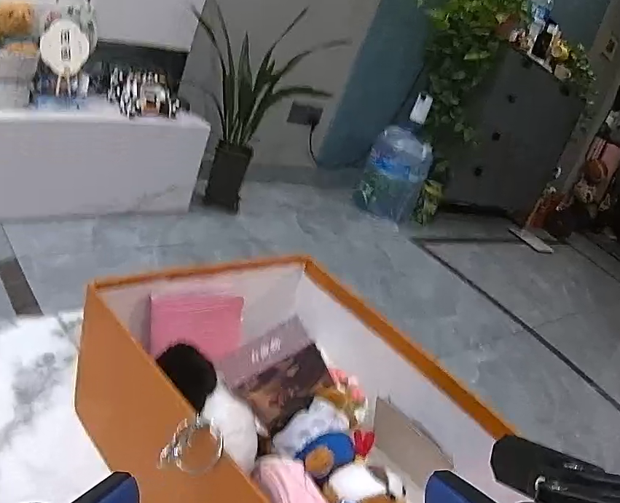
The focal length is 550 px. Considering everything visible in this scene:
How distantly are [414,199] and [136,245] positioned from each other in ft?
4.287

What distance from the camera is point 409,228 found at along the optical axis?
2437mm

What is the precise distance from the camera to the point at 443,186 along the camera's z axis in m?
2.545

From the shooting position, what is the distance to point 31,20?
49.91 inches

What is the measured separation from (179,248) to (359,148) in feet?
4.162

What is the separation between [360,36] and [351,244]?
2.983ft

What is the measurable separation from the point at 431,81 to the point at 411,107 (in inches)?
6.68

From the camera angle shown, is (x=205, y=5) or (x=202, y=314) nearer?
(x=202, y=314)

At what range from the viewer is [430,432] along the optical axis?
402 millimetres

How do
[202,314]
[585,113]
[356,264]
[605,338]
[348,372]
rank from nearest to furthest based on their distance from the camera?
1. [202,314]
2. [348,372]
3. [356,264]
4. [605,338]
5. [585,113]

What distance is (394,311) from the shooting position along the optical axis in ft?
5.391

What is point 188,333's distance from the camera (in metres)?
0.386

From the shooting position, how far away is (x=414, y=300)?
5.797 feet

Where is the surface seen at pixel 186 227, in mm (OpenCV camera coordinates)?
(-383, -81, 1672)

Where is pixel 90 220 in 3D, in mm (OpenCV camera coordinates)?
(-637, -109, 1508)

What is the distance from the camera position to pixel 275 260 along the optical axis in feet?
1.515

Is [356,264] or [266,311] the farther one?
[356,264]

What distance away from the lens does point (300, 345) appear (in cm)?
30.9

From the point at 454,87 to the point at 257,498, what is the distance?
242.0 cm

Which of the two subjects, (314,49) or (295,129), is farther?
(295,129)

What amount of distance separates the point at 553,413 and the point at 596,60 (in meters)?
3.296

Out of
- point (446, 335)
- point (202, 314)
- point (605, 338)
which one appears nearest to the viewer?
point (202, 314)

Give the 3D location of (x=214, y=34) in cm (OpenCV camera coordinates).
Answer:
(-31.0, -74.9, 173.2)
